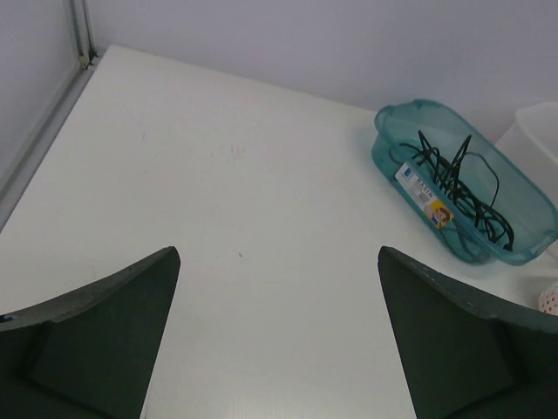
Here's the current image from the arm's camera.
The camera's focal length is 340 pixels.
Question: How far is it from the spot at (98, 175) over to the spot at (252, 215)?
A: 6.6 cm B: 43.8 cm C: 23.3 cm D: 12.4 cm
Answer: C

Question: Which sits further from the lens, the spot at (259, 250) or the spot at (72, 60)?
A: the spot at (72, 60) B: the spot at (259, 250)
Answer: A

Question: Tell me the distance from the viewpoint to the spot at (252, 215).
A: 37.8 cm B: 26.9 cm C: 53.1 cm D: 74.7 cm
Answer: C

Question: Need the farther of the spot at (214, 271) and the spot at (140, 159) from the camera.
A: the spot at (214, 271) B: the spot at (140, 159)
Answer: B

